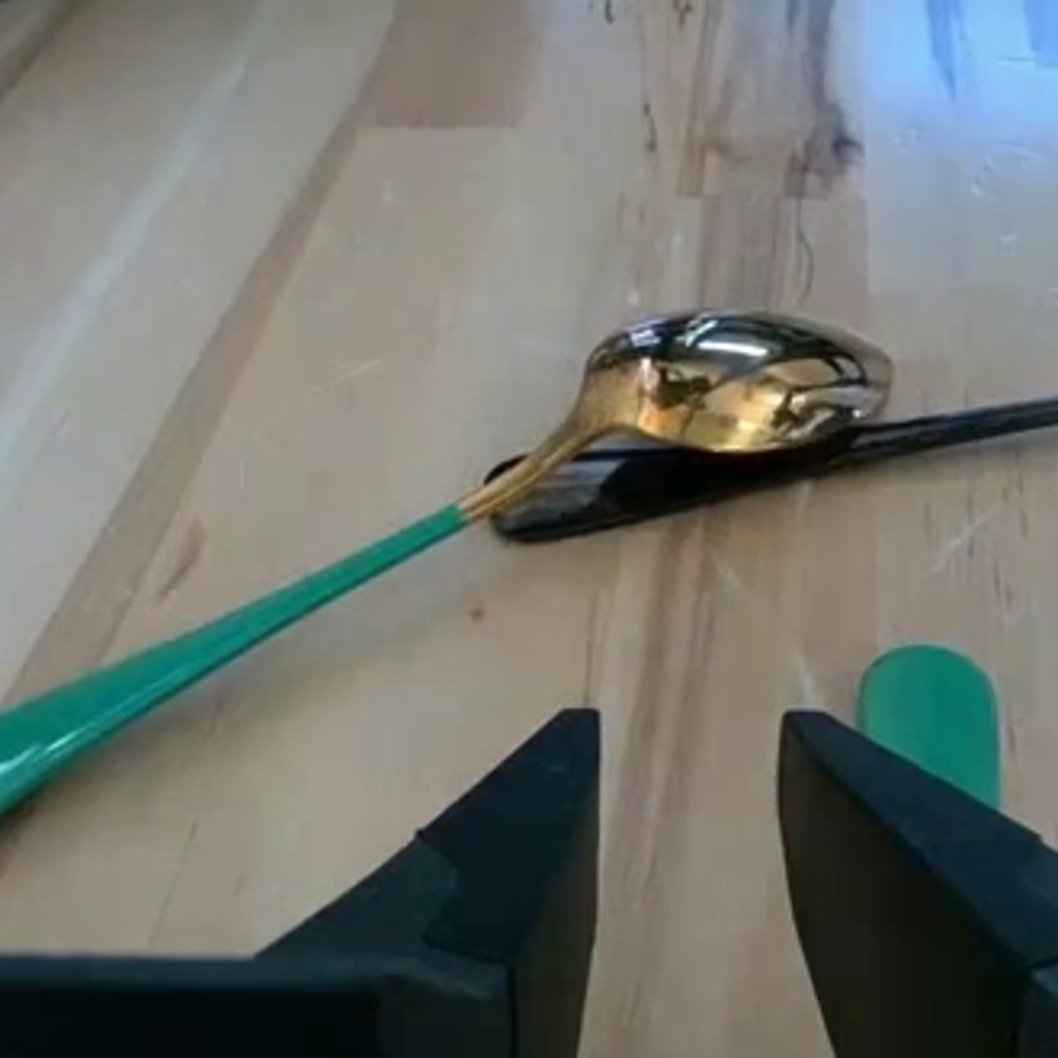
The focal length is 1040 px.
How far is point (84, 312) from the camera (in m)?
0.243
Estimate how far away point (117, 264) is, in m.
0.253
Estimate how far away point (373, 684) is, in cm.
17.4
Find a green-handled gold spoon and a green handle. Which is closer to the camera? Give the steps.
Green-handled gold spoon: pixel (729, 383), depth ≈ 18.9 cm
Green handle: pixel (928, 694), depth ≈ 15.8 cm
Depths: 15.8 < 18.9
Closer to the camera: green handle
